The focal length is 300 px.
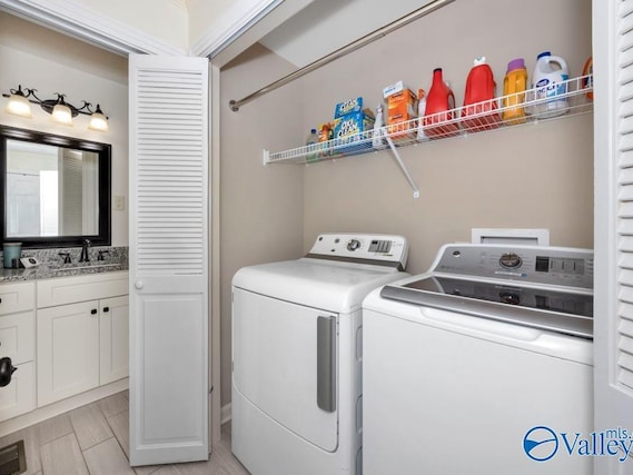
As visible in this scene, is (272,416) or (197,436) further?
(197,436)

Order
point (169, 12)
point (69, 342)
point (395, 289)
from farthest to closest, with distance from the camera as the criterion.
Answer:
point (69, 342), point (169, 12), point (395, 289)

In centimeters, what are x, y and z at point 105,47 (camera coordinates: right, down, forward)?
(-112, -101, 151)

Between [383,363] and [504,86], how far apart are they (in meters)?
1.28

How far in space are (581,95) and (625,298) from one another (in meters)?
0.89

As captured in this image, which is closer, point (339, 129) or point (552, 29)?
point (552, 29)

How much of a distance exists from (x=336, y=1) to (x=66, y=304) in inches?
106

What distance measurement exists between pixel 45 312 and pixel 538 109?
305 centimetres

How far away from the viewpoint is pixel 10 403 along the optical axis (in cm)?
180

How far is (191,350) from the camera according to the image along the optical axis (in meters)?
1.66

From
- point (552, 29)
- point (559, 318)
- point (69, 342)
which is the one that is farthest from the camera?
point (69, 342)

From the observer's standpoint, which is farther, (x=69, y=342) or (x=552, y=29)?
(x=69, y=342)

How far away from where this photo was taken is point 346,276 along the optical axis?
1.42 metres

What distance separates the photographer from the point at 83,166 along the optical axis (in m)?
2.52

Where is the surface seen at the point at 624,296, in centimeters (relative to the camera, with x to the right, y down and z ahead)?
(62, 12, 63)

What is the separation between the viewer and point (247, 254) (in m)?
2.06

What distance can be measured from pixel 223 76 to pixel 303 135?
0.75 m

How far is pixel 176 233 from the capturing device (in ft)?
5.29

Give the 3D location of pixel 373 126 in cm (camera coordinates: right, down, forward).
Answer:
(34, -68, 182)

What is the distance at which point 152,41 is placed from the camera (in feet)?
5.22

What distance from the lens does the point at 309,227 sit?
2392mm

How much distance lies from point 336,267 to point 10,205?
2.56 m

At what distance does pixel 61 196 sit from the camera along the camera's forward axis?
243 cm
